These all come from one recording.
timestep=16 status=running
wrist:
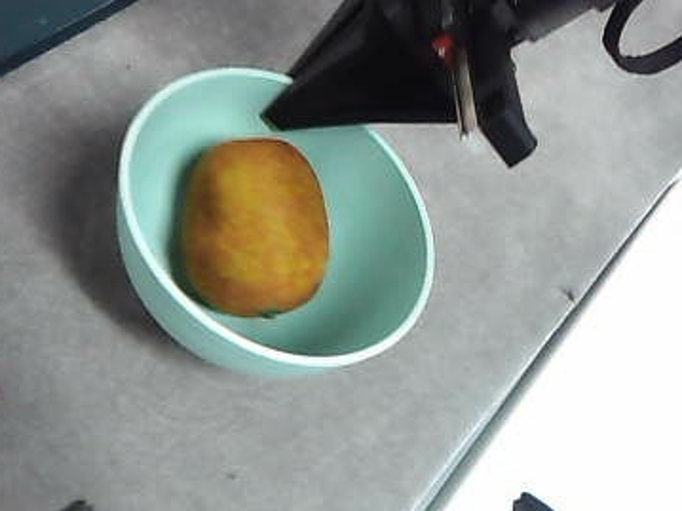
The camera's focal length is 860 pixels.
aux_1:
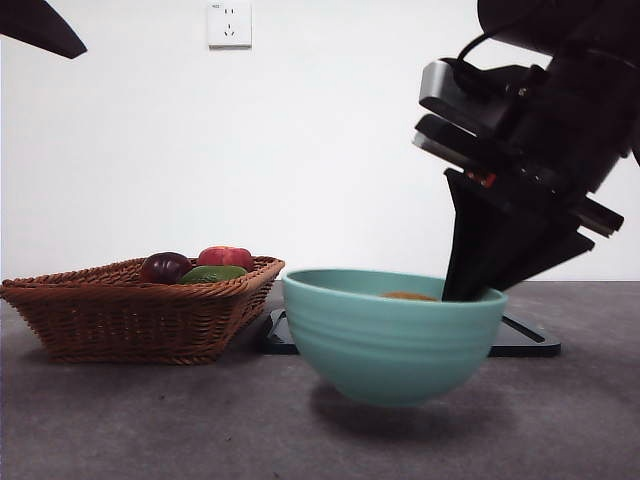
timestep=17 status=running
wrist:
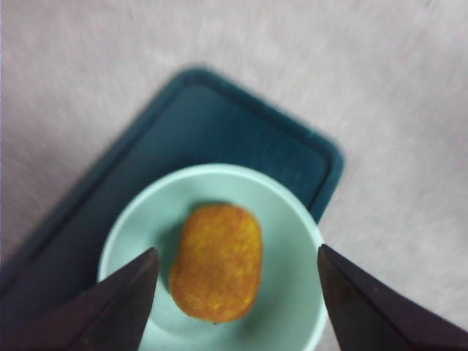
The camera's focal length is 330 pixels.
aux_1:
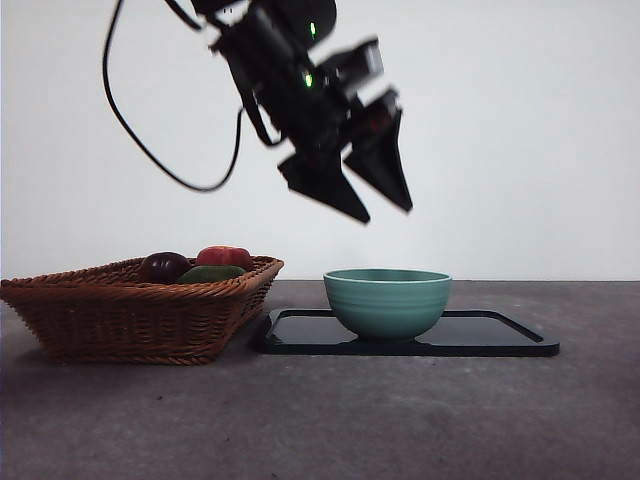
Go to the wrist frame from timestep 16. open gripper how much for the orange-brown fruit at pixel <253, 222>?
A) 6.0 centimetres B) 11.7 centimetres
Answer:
A) 6.0 centimetres
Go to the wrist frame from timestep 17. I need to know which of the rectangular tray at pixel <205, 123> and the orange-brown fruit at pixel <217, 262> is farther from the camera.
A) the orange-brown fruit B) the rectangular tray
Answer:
B) the rectangular tray
